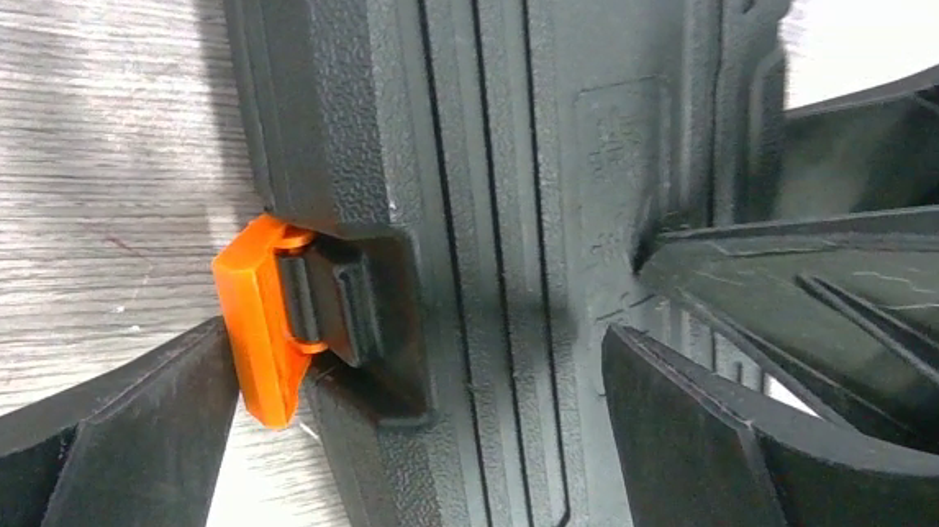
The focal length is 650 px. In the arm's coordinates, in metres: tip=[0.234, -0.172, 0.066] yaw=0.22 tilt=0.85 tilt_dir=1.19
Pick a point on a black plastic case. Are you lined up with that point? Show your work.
Black plastic case: at (512, 69)
Where the gripper would land, going straight down: (420, 334)
Gap right in the picture: about 0.012 m
Gap up in the picture: about 0.059 m
Picture right, in the arm's axes = (cos(yaw), sin(yaw)) = (cos(0.22), sin(0.22)) = (0.976, 0.218)
Picture up, in the arm's axes = (-sin(yaw), cos(yaw)) = (-0.218, 0.976)
Move = gap right * picture right + gap up * picture up = 0.012 * (0.976, 0.218) + 0.059 * (-0.218, 0.976) = (-0.001, 0.060) m
Target = tip + move = (0.234, -0.172) + (-0.001, 0.060) = (0.233, -0.112) m
Length of the move = sqrt((-0.001)^2 + 0.060^2) = 0.060 m
Lined up (within 0.02 m)? 0.060 >= 0.02, so no
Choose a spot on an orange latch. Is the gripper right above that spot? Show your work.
Orange latch: at (271, 360)
Where the gripper would land, going straight down: (420, 334)
Gap right in the picture: about -0.034 m
Gap up in the picture: about -0.002 m
Picture right, in the arm's axes = (cos(yaw), sin(yaw)) = (cos(0.22), sin(0.22)) = (0.976, 0.218)
Picture up, in the arm's axes = (-sin(yaw), cos(yaw)) = (-0.218, 0.976)
Move = gap right * picture right + gap up * picture up = -0.034 * (0.976, 0.218) + (-0.002) * (-0.218, 0.976) = (-0.033, -0.009) m
Target = tip + move = (0.234, -0.172) + (-0.033, -0.009) = (0.201, -0.181) m
Length of the move = sqrt((-0.033)^2 + (-0.009)^2) = 0.034 m
Lined up (within 0.02 m)? 0.034 >= 0.02, so no
